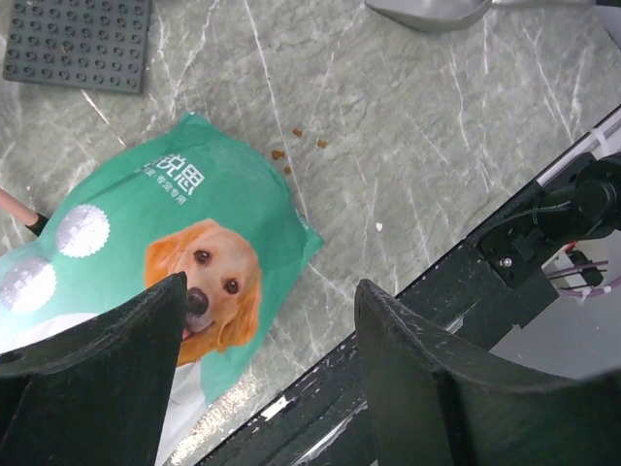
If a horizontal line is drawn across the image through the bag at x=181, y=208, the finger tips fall below it.
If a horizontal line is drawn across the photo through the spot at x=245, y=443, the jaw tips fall above it.
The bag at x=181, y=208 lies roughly 21.2 centimetres from the fingertips.
